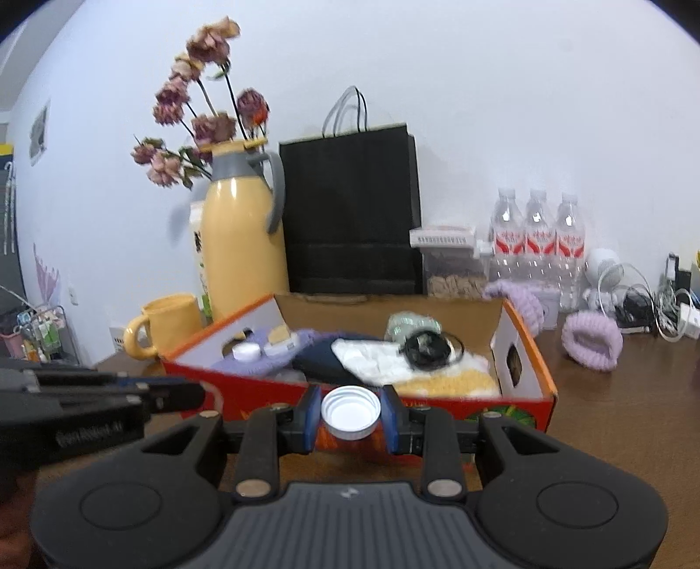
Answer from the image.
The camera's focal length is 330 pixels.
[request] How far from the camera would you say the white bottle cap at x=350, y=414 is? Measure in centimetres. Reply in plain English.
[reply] The range from the camera to the white bottle cap at x=350, y=414 is 12.2 centimetres.
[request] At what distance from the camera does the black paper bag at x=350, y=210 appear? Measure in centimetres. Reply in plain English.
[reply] Along the camera's viewing axis, the black paper bag at x=350, y=210 is 53.5 centimetres out.
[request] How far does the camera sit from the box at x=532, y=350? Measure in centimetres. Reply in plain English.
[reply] Along the camera's viewing axis, the box at x=532, y=350 is 24.1 centimetres out.
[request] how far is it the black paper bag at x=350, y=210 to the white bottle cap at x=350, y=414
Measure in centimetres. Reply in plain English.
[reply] The 3D distance between the black paper bag at x=350, y=210 and the white bottle cap at x=350, y=414 comes to 46.6 centimetres.
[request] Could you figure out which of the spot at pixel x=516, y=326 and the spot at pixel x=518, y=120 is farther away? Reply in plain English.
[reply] Looking at the spot at pixel x=516, y=326 and the spot at pixel x=518, y=120, the one further back is the spot at pixel x=518, y=120.
